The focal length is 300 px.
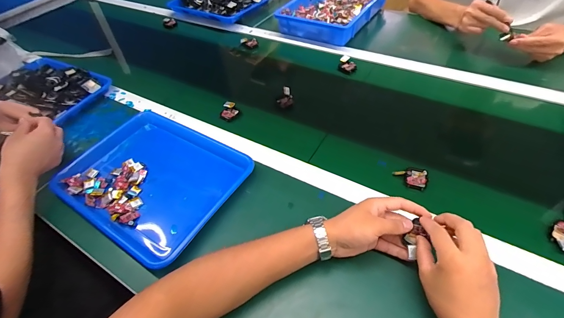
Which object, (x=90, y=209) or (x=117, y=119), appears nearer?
(x=90, y=209)

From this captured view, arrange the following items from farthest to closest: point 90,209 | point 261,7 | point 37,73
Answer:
point 261,7, point 37,73, point 90,209

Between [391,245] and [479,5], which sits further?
[479,5]

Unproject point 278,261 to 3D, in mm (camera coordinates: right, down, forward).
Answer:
(-4, 135, 396)

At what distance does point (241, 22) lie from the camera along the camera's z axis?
3.314ft

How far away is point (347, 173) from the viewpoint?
1.982 feet

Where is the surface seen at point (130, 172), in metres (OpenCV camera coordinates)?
(-0.294, 0.026, 0.582)

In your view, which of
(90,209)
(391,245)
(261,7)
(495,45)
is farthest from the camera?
(261,7)

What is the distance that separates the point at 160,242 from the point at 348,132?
529 millimetres

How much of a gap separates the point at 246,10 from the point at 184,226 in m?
0.78

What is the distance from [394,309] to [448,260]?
103mm

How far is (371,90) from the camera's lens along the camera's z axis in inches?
29.84

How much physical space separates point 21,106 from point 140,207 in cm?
32.5

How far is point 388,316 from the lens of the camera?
38.1 centimetres

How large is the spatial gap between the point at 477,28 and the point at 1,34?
1284mm

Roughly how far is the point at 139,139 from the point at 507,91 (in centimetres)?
87.2

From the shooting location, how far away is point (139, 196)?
54.9 cm

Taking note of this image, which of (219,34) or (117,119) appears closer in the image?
(117,119)

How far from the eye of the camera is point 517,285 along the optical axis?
40.9 cm

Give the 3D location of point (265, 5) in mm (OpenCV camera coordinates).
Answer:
(-59, -543, 1059)

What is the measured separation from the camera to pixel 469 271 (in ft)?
1.06

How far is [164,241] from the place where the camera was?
487mm

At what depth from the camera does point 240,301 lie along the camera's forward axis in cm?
39.5
